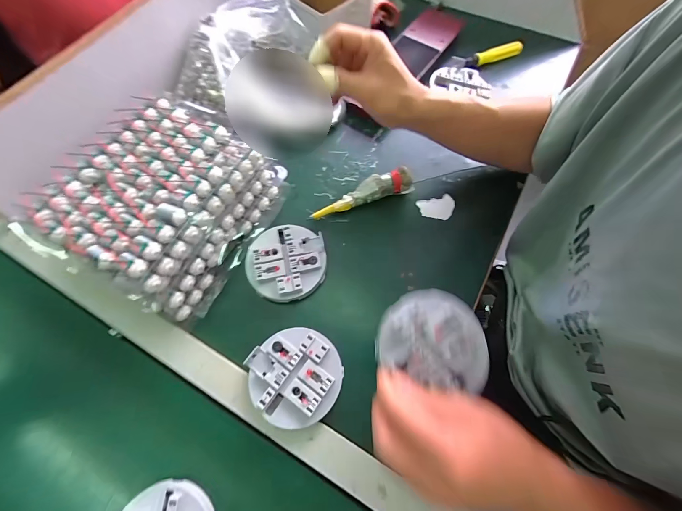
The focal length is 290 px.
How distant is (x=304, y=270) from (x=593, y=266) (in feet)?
0.952

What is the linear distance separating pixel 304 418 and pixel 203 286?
0.203m

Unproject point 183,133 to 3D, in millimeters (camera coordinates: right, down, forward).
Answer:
(-202, -157, 373)

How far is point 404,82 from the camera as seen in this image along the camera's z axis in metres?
0.322

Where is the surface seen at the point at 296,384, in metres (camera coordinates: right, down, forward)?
(-0.049, 0.142, 0.319)

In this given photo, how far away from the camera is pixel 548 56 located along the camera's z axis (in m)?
0.549

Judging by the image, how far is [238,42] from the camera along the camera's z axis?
0.471 metres

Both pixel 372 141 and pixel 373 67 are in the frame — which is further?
pixel 372 141

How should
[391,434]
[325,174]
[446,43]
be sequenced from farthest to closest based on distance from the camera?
1. [446,43]
2. [325,174]
3. [391,434]

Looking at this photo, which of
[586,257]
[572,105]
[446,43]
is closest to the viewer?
[586,257]

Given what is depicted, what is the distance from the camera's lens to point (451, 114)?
348 millimetres

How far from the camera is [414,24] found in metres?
0.536

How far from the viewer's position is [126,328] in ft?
1.186

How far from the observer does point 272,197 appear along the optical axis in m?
0.429

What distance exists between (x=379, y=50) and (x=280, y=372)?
367 mm

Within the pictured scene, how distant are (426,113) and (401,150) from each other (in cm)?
12.4

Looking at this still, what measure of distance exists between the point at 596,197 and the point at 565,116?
0.346 feet

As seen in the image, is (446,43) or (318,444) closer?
(318,444)

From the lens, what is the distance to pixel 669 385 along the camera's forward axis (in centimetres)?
18.0

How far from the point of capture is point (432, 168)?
0.450m

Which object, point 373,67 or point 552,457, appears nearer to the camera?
point 552,457

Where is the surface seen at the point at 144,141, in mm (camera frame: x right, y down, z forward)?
(-250, -144, 368)

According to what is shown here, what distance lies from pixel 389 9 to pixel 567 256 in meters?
0.554
